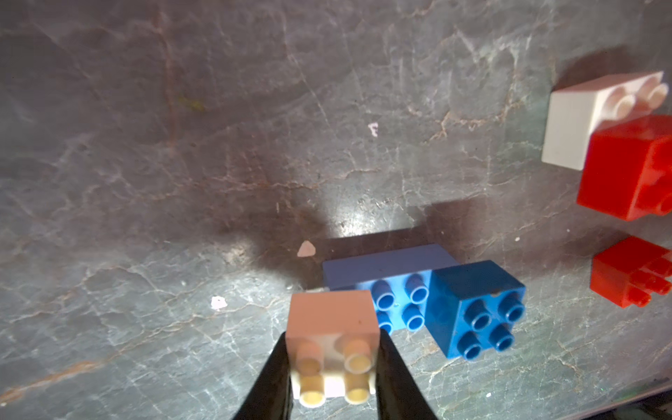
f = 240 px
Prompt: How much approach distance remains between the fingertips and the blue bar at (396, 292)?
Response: around 1.9 cm

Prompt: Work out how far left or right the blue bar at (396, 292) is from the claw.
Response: 2.9 cm to the right

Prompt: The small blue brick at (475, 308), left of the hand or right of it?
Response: right

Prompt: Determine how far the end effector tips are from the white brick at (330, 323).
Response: around 1.7 cm

